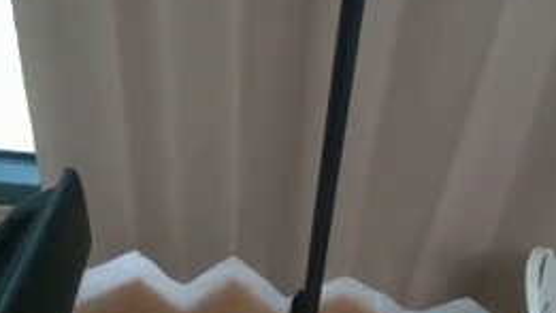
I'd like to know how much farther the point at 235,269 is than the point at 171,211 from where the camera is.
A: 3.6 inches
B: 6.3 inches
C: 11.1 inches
B: 6.3 inches
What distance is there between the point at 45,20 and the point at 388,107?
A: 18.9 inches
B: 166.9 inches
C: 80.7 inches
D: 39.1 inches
A: 18.9 inches
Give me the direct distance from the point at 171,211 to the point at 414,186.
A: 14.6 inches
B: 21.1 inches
A: 14.6 inches
